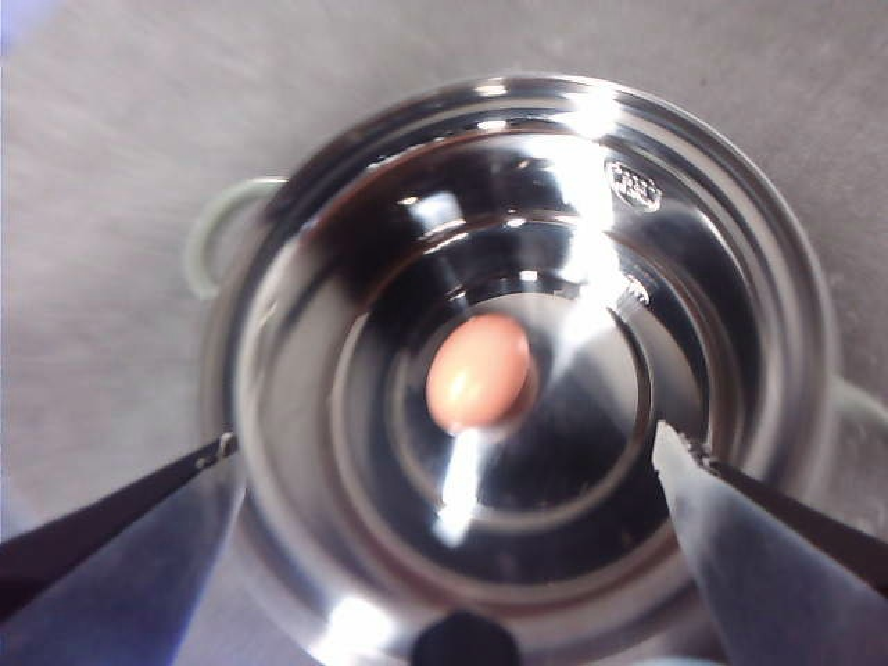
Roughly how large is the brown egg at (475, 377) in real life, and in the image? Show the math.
Actual size ≈ 5.8 cm
Opposite edges: (443, 426), (513, 321)
Size in the image = √((513 − 443)² + (426 − 321)²) = 126 px
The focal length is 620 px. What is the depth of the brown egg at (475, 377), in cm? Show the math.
Depth = focal length × actual size ÷ size in the image = 620 × 5.8 ÷ 126 = 28.5 cm
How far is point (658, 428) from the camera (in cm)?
29.3
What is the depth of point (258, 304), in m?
0.268
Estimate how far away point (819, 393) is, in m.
0.196
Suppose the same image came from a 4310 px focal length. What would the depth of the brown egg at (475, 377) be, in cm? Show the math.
Depth = focal length × actual size ÷ size in the image = 4310 × 5.8 ÷ 126 = 198.4 cm
